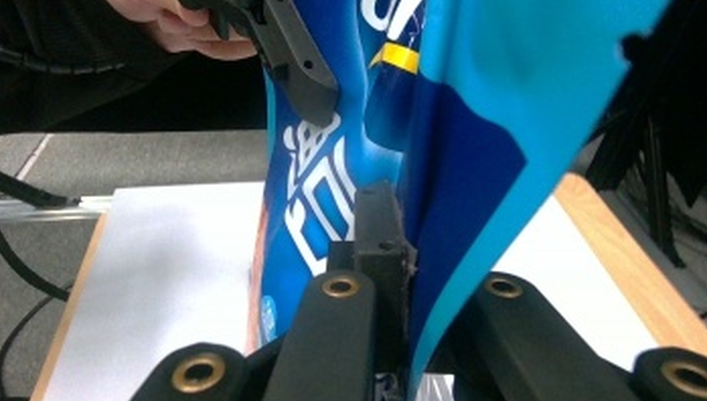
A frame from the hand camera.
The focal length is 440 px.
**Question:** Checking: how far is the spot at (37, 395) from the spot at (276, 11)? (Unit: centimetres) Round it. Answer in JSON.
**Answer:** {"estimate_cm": 35}

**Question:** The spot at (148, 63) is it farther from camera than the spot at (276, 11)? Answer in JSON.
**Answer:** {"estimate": true}

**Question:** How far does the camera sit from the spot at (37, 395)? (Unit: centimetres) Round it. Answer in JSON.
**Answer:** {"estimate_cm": 33}

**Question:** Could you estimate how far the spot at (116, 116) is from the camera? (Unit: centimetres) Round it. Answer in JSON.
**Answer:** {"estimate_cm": 132}

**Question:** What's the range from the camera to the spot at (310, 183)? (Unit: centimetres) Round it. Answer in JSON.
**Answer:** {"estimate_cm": 16}

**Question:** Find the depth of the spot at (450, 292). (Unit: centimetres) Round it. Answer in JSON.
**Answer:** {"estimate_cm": 7}

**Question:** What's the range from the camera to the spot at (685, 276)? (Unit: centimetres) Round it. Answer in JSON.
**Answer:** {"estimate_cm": 124}

